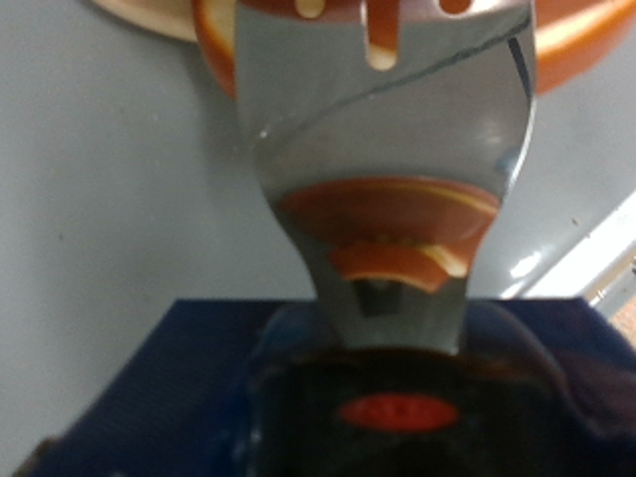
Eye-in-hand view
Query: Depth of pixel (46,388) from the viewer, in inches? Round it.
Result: 6 inches
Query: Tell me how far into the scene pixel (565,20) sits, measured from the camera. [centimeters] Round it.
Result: 11 centimeters
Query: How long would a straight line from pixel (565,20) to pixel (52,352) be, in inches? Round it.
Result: 5 inches
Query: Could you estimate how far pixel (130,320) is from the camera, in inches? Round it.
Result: 6 inches
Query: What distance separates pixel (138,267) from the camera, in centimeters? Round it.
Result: 15 centimeters
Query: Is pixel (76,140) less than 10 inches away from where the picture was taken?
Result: yes
